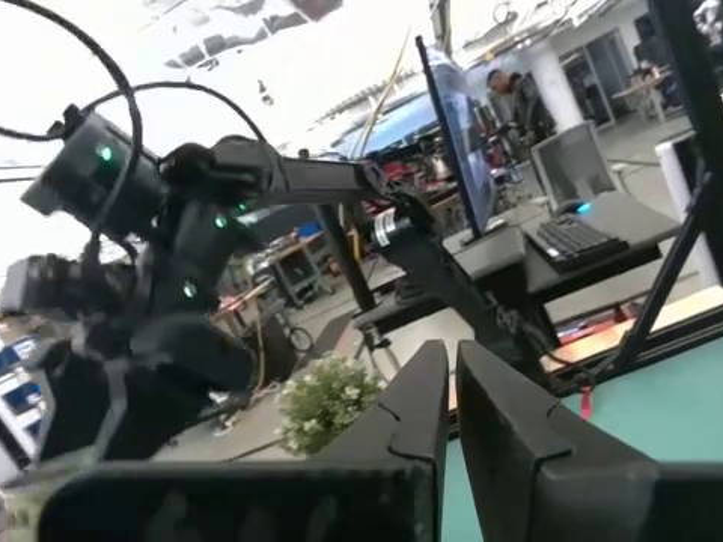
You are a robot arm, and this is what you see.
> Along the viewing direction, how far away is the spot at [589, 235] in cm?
approx. 116.1 centimetres
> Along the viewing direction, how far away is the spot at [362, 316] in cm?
approx. 127.7 centimetres
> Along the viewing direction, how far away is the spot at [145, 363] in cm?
approx. 28.5 centimetres
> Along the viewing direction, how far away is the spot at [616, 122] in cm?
approx. 474.6 centimetres
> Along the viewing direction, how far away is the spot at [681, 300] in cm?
approx. 80.4 centimetres
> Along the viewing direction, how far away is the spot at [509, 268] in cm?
approx. 111.4 centimetres
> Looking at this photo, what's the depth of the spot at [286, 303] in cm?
approx. 556.5 centimetres
